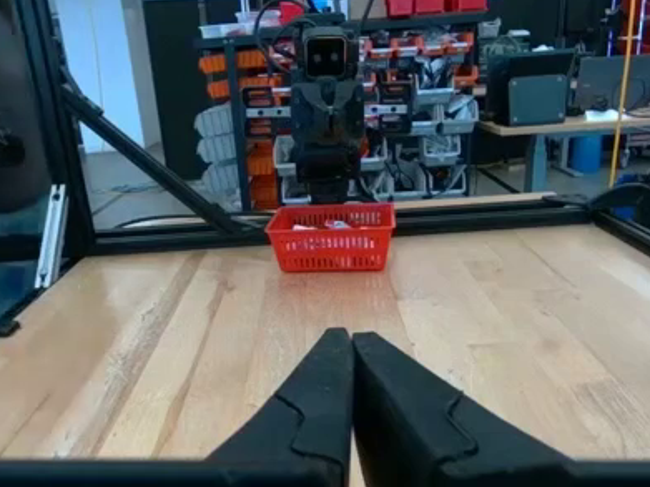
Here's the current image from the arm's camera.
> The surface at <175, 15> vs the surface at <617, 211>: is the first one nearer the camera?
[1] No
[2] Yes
1
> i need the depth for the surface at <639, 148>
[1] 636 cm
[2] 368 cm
2
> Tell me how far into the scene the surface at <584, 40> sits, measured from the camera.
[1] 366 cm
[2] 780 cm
1
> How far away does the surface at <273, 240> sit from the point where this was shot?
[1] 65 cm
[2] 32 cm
1
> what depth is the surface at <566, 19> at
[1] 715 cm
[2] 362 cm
2
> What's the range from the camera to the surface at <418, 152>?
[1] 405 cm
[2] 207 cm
2
